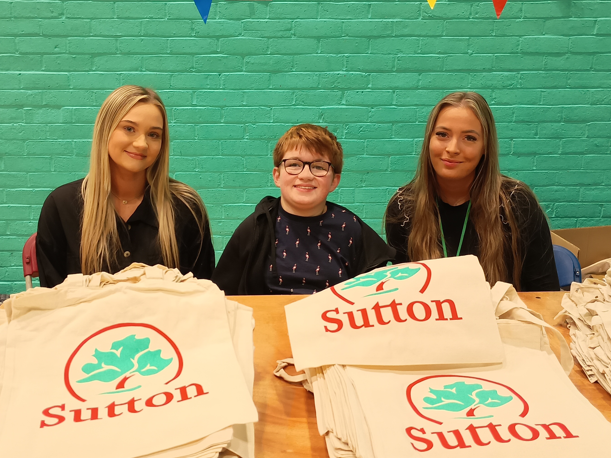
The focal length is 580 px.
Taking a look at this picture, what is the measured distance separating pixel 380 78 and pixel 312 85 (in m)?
0.39

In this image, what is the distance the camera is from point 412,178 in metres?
3.46

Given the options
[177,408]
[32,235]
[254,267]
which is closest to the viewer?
[177,408]

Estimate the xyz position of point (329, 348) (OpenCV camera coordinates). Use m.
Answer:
(0.04, 0.22, 1.06)

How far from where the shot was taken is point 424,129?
3477 millimetres

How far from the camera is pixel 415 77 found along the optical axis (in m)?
3.35

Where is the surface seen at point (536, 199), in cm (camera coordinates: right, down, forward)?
(85, -11, 221)

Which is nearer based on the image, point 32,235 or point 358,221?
point 358,221

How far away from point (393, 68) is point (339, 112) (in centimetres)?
39

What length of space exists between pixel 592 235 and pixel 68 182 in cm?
288

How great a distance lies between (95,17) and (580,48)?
8.86ft

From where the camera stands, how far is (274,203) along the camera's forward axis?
6.40 feet

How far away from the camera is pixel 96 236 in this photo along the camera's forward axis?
196 cm

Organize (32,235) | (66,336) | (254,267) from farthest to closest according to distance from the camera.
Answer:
(32,235)
(254,267)
(66,336)

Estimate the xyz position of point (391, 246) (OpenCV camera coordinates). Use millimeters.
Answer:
(296, 63, 2034)

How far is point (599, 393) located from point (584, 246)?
2.24 m

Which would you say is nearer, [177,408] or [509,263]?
[177,408]

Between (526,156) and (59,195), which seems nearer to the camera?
(59,195)

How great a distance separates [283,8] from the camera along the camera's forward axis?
3.19 meters

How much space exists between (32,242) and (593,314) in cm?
186

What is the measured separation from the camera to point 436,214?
2.16m

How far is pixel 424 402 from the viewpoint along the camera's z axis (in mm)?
939

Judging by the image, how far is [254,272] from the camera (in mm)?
1838
